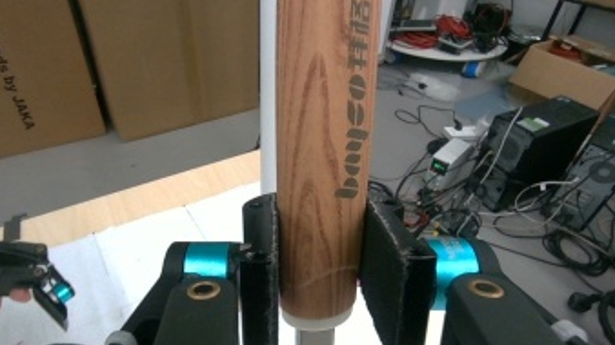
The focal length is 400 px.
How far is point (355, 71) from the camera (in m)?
0.082
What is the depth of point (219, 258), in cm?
8.1
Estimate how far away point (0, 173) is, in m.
1.653
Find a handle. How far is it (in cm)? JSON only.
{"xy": [321, 131], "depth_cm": 8.5}
